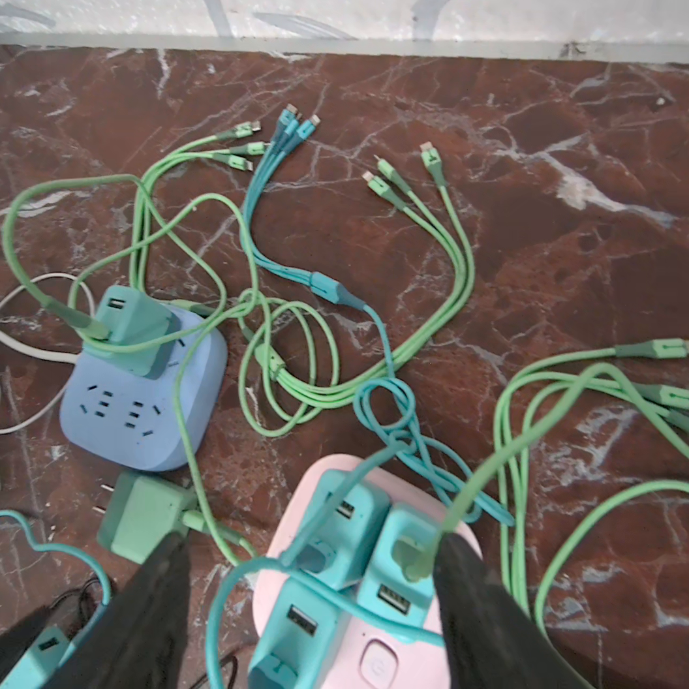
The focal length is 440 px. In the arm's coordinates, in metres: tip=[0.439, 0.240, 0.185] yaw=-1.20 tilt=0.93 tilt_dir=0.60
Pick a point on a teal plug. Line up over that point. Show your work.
Teal plug: pixel (337, 551)
Spot straight below the gripper: (371, 535)
Gap right in the picture ≈ -0.014 m
Gap up in the picture ≈ -0.006 m
Picture right, in the arm's axes = (cos(yaw), sin(yaw)) = (cos(-1.20), sin(-1.20)) = (0.362, -0.932)
Picture up, in the arm's axes = (-sin(yaw), cos(yaw)) = (0.932, 0.362)
Move = gap right · picture right + gap up · picture up = -0.014 · (0.362, -0.932) + (-0.006) · (0.932, 0.362) = (-0.011, 0.011) m
Target = tip + move = (0.439, 0.240) + (-0.011, 0.011) = (0.428, 0.251) m
Distance to move = √((-0.011)² + 0.011²) = 0.016 m
Lined up before moving (within 0.02 m)? 0.016 < 0.02, so yes
